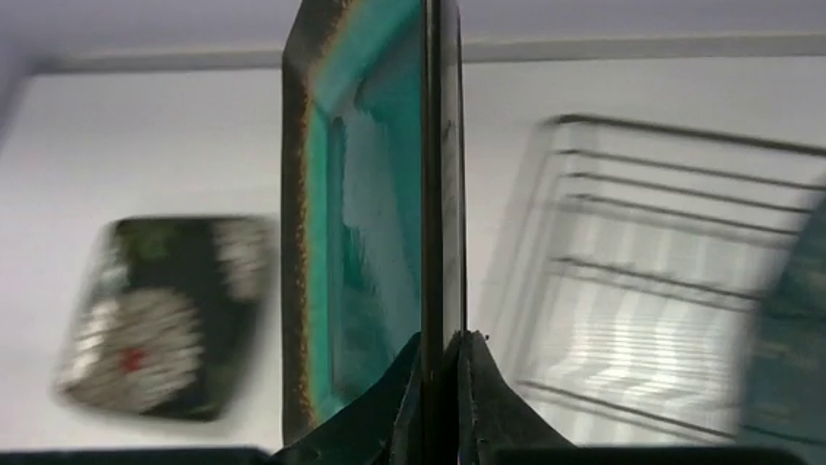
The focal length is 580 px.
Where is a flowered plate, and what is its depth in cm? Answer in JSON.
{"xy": [165, 323], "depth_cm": 54.6}
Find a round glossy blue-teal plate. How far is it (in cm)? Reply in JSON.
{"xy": [825, 316], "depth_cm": 44.3}
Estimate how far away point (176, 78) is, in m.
0.70
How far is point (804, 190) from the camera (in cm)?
48.9
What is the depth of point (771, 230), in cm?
48.3
